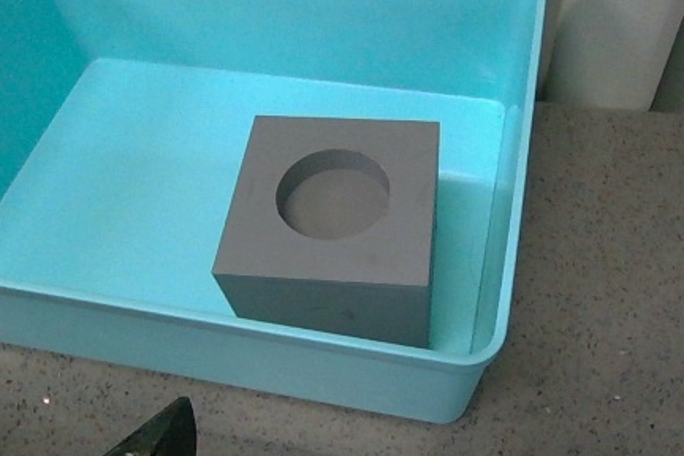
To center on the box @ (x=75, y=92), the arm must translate left.
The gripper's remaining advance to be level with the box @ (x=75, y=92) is 362 millimeters.
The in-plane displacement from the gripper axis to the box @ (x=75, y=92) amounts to 228 millimeters left and 39 millimeters down.
